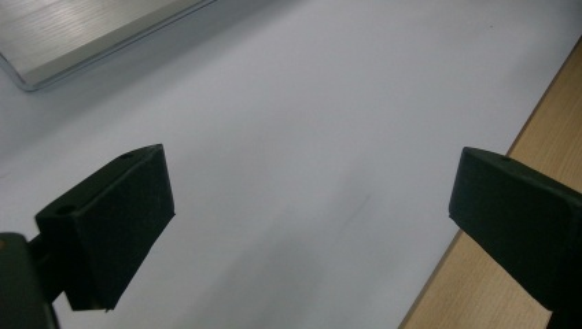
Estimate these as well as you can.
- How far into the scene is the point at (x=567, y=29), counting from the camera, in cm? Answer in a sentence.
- Along the camera's viewing axis, the point at (x=567, y=29) is 24.6 centimeters out.
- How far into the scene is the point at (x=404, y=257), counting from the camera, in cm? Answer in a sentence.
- Along the camera's viewing axis, the point at (x=404, y=257) is 14.4 centimeters out.
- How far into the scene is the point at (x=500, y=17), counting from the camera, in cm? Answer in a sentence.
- Along the camera's viewing axis, the point at (x=500, y=17) is 25.2 centimeters out.
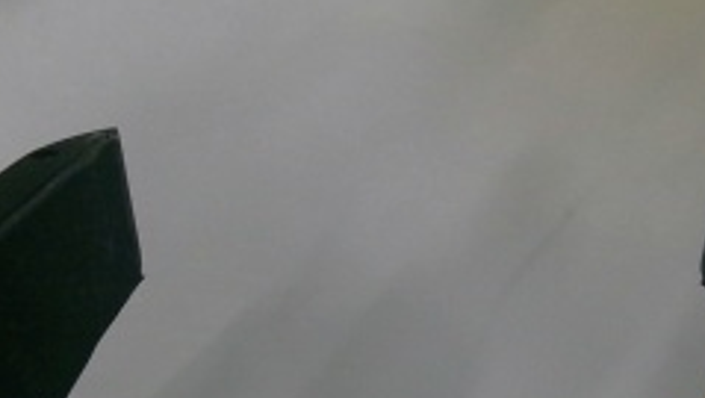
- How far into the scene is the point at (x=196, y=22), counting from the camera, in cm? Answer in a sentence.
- Along the camera's viewing axis, the point at (x=196, y=22) is 17.1 centimeters out.
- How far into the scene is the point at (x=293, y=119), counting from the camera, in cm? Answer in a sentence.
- Along the camera's viewing axis, the point at (x=293, y=119) is 15.8 centimeters out.
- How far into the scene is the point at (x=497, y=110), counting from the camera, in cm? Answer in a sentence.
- Along the camera's viewing axis, the point at (x=497, y=110) is 15.9 centimeters out.
